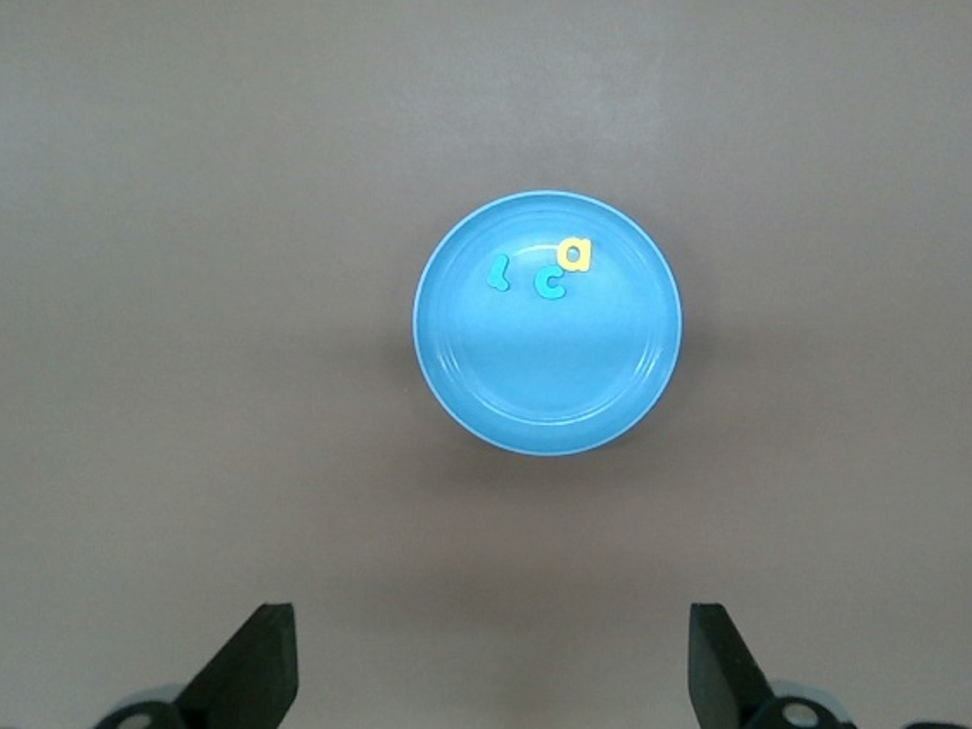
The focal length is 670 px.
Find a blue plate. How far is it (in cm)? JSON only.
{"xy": [548, 375], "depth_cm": 52.1}
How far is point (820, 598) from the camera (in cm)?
56.4
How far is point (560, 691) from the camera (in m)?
0.591
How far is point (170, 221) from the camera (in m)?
0.507
